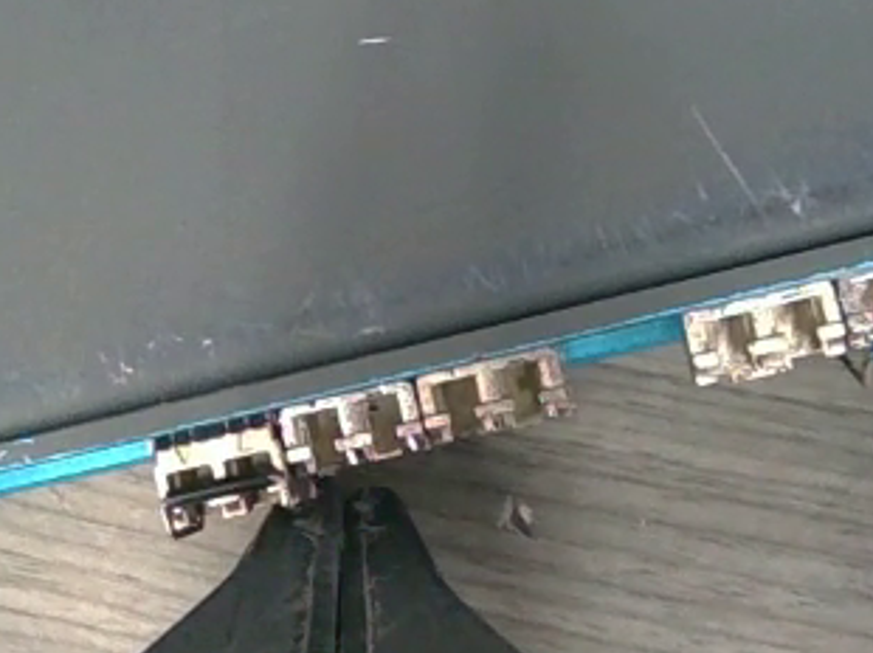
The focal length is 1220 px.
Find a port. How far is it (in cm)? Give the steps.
Location: (756, 336)
Opposite edges: (688, 354), (844, 315)
Size in pixels = √((844 - 688)² + (354 - 315)²) = 161 px
True size ≈ 1.3 cm
Distance = focal length · true size / size in pixels = 1220 · 1.3 / 161 = 9.9 cm
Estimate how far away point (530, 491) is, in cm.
14.9
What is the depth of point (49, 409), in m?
0.113
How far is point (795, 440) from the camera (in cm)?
14.3
